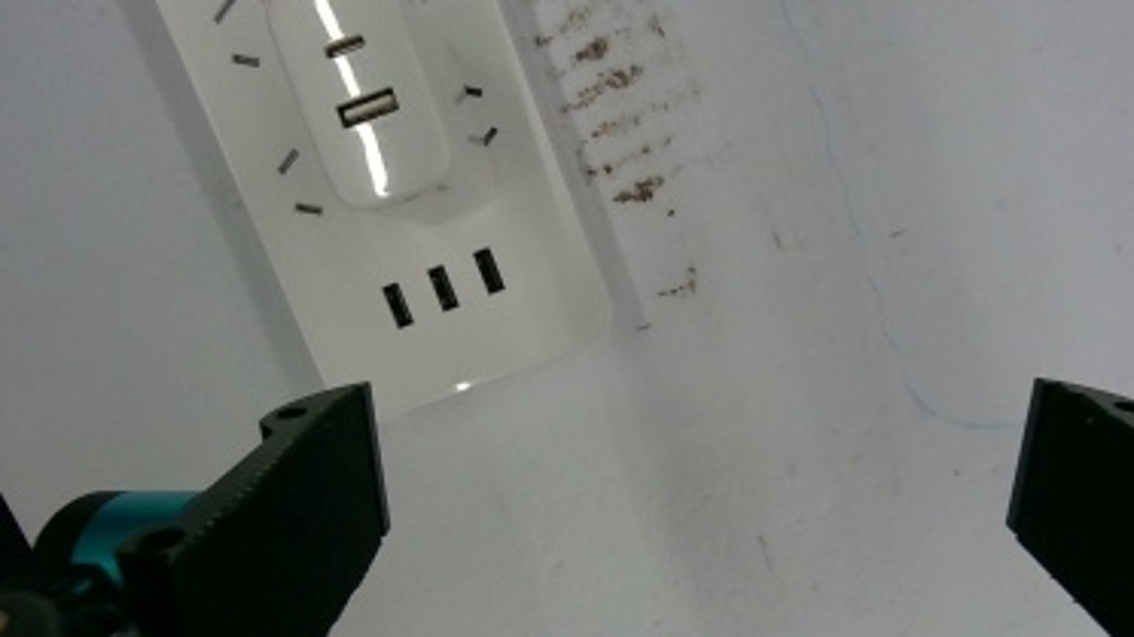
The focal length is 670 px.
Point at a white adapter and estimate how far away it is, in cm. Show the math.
Position in the image: (367, 96)
Endpoints: (254, 217), (540, 110)
Span in pixels = √((540 - 254)² + (217 - 110)²) = 305 px
Real span ≈ 8.5 cm
Distance = focal length × real span / span in pixels = 670 × 8.5 / 305 = 18.7 cm
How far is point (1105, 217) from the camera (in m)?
0.21
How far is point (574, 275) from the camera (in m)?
0.19
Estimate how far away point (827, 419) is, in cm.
22.3
